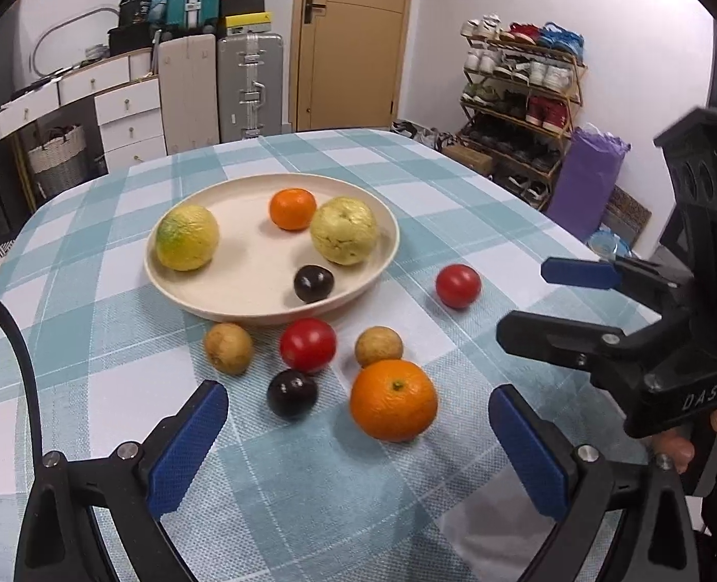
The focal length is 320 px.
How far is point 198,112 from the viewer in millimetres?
1329

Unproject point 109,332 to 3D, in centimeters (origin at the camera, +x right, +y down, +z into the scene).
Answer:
(-19.6, 3.2, 19.1)

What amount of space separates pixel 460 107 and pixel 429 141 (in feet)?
1.266

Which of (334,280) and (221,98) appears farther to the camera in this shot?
(221,98)

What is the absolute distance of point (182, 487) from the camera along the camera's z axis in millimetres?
67

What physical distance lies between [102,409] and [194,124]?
170.8 centimetres

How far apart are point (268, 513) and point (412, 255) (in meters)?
0.244

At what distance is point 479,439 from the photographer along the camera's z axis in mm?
164

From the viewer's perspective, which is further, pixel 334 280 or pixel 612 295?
pixel 612 295

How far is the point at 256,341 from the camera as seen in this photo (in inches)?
8.14

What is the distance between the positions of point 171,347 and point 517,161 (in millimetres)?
1915

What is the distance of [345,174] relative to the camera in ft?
1.430

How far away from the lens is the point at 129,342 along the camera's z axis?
0.188 m

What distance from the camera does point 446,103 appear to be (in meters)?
2.107

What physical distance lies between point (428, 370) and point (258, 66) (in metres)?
1.797

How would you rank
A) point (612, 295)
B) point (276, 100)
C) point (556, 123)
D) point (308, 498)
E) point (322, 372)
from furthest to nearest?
1. point (276, 100)
2. point (556, 123)
3. point (612, 295)
4. point (322, 372)
5. point (308, 498)

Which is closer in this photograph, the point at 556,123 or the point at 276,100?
the point at 556,123

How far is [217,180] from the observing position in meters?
0.397

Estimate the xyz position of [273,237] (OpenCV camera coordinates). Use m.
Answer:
(-0.080, -0.051, 0.291)

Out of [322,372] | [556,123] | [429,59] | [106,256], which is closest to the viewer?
[322,372]

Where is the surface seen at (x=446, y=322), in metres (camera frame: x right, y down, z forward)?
(0.067, 0.024, 0.233)

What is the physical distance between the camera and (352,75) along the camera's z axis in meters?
2.073

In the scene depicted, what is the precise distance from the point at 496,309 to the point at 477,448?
12.8 cm
